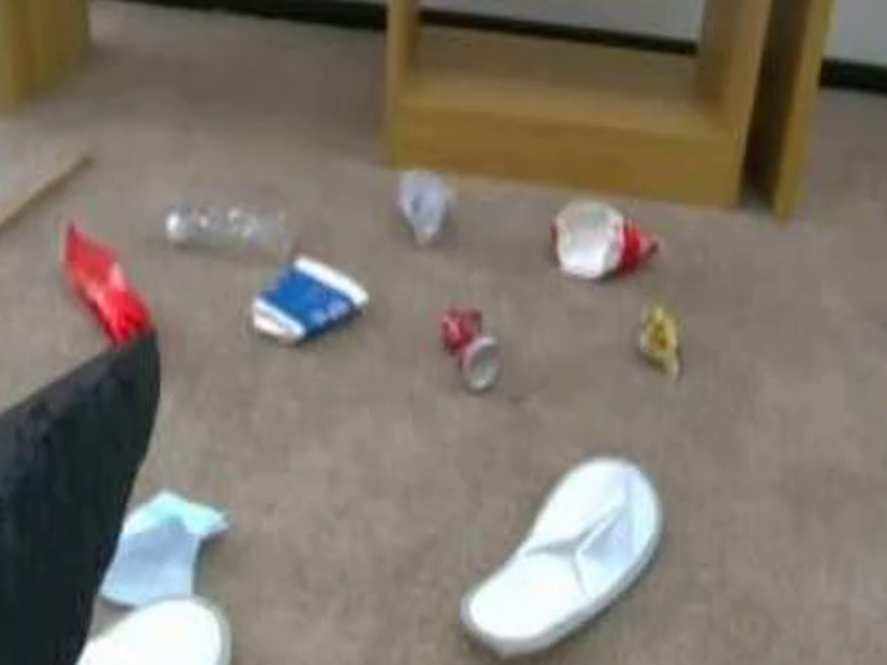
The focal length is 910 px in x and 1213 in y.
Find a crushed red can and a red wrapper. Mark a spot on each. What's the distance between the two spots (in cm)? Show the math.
Crushed red can: pixel (462, 326), depth ≈ 109.0 cm
Red wrapper: pixel (93, 266), depth ≈ 110.5 cm
Difference in the image plane ≈ 45.6 cm
Depth difference = 110.5 − 109.0 = 1.5 cm
Total distance = √(difference in the image plane² + depth difference²) = √(45.6² + 1.5²) = 45.6 cm
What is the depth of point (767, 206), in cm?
151.1
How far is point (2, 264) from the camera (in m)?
1.17
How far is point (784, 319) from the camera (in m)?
1.24
